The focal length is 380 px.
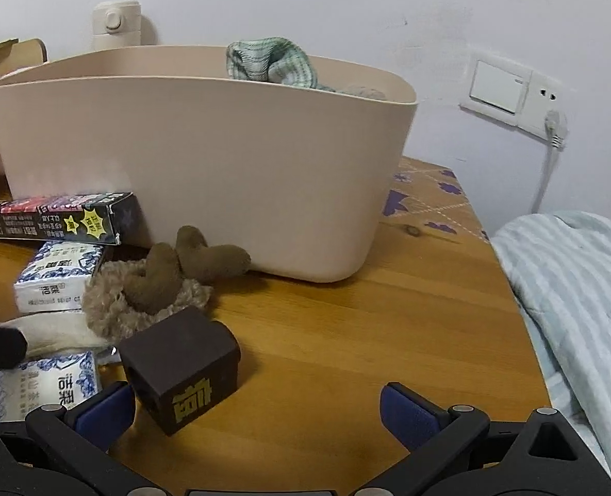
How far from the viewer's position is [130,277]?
6.89 inches

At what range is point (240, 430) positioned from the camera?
5.86 inches

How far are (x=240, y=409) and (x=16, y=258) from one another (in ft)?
0.643

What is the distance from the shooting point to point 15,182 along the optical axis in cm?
21.9

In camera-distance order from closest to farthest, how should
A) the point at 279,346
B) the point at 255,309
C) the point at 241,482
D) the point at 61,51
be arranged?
the point at 241,482 → the point at 279,346 → the point at 255,309 → the point at 61,51

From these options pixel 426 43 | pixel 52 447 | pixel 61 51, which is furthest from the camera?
pixel 61 51

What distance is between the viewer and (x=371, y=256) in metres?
0.279

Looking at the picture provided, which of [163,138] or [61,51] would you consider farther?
[61,51]

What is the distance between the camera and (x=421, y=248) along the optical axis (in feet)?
0.990

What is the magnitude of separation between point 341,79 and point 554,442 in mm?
331

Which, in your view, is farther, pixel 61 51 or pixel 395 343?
pixel 61 51

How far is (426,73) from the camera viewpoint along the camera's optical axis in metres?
0.440

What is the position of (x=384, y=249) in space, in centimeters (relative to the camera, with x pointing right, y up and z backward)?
(6.0, 0.0, -29.1)

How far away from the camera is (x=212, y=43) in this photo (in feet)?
1.473

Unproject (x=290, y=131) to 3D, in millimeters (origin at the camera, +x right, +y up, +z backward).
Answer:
(-6, 54, -173)

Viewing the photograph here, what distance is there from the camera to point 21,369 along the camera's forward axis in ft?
0.412

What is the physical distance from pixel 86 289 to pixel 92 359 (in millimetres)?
39

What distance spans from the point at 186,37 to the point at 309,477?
1.689ft

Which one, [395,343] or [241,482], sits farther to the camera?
[395,343]

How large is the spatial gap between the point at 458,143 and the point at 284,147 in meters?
0.385

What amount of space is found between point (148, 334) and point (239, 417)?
0.177 feet

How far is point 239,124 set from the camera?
17.3cm

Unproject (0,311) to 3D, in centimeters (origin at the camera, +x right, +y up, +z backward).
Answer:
(-18.1, -3.2, -17.5)
